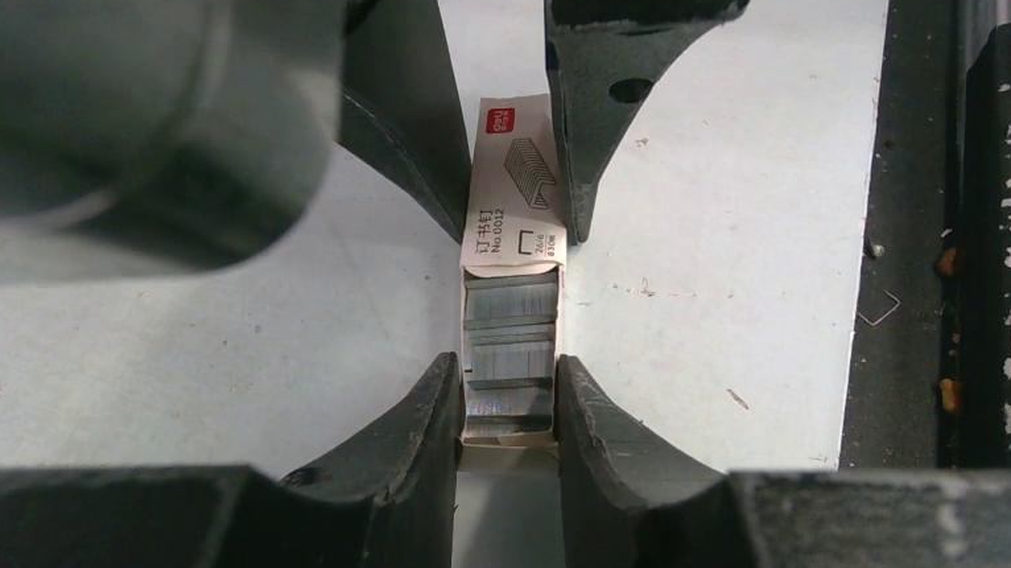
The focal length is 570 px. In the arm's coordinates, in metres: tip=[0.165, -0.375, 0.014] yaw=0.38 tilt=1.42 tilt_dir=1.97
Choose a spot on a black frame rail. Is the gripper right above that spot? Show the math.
Black frame rail: pixel (982, 246)
Where the gripper would land: (509, 368)
Error right in the picture ~ 0.137 m
Error up in the picture ~ 0.036 m
Picture right, in the arm's axes = (cos(yaw), sin(yaw)) = (cos(0.38), sin(0.38)) = (0.929, 0.371)
Picture up, in the arm's axes = (-sin(yaw), cos(yaw)) = (-0.371, 0.929)
Move = error right * picture right + error up * picture up = 0.137 * (0.929, 0.371) + 0.036 * (-0.371, 0.929) = (0.114, 0.084) m
Goal = tip + move = (0.165, -0.375) + (0.114, 0.084) = (0.279, -0.291) m
Distance to move = sqrt(0.114**2 + 0.084**2) = 0.142 m
Lined up (within 0.02 m)? 0.142 >= 0.02, so no
